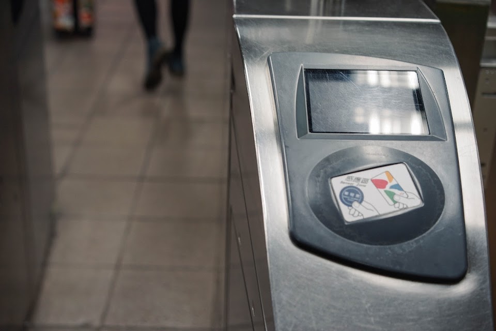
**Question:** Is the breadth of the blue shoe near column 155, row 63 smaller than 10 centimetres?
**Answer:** yes

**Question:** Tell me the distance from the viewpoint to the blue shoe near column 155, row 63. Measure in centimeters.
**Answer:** 440

